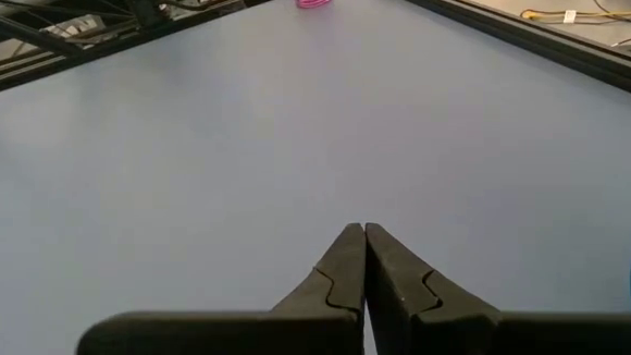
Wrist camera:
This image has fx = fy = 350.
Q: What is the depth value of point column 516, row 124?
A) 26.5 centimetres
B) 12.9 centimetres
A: A
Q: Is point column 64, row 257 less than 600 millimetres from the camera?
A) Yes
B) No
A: A
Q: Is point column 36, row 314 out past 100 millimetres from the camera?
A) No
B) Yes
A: B
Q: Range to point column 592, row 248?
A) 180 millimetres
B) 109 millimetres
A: A
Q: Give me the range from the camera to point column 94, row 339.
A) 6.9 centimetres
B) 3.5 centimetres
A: B
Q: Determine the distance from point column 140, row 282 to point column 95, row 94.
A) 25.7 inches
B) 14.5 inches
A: B
